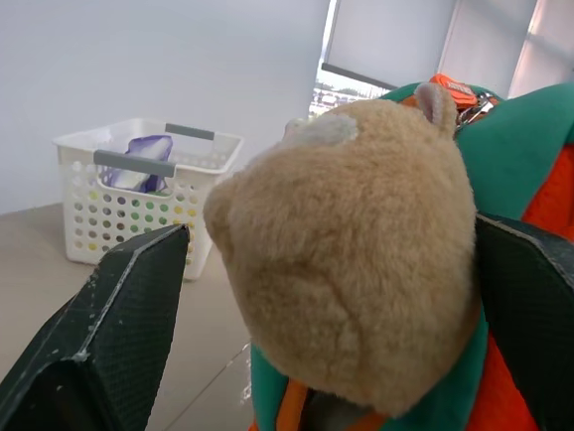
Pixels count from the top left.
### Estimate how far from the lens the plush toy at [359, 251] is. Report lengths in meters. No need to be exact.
Roughly 0.08 meters

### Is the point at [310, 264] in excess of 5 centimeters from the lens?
Yep

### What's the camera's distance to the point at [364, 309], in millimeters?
Roughly 79 millimeters

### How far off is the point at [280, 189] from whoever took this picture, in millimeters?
Roughly 81 millimeters

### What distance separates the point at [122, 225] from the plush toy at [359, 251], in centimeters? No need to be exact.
Roughly 42 centimeters

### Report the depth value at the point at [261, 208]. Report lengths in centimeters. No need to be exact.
Roughly 8 centimeters

